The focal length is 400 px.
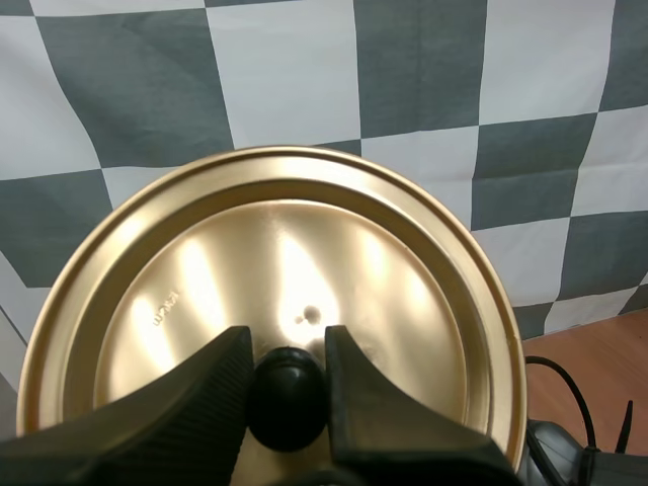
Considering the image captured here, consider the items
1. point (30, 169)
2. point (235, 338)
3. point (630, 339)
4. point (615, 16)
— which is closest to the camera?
point (235, 338)

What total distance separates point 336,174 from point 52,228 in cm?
44.9

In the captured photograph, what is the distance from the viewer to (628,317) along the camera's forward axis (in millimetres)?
717

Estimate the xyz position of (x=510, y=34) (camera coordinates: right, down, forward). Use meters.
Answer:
(0.212, -0.245, 0.460)

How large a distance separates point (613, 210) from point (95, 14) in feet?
2.310

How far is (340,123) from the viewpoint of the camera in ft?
1.578

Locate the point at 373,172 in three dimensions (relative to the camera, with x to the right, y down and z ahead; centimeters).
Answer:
(1.7, -2.8, 15.7)

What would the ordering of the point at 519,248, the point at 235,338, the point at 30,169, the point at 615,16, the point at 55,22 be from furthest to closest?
1. the point at 519,248
2. the point at 615,16
3. the point at 30,169
4. the point at 55,22
5. the point at 235,338

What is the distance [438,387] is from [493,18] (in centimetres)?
45.8

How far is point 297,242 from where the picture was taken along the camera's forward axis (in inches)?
6.18

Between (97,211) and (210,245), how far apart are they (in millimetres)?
382

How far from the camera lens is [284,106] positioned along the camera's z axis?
460mm

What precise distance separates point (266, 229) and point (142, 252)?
0.156 feet

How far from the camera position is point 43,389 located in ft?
0.428

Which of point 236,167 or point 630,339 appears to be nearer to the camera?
point 236,167

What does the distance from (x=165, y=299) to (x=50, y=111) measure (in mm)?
382

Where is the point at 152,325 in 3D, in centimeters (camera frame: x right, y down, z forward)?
(-6.7, 3.1, 14.6)

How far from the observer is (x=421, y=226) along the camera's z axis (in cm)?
15.5

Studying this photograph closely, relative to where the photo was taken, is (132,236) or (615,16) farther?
(615,16)

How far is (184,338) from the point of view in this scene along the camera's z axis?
5.70 inches

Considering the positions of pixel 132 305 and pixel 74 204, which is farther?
pixel 74 204

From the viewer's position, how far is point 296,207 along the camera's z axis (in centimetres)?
16.0

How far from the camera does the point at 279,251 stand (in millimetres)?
156
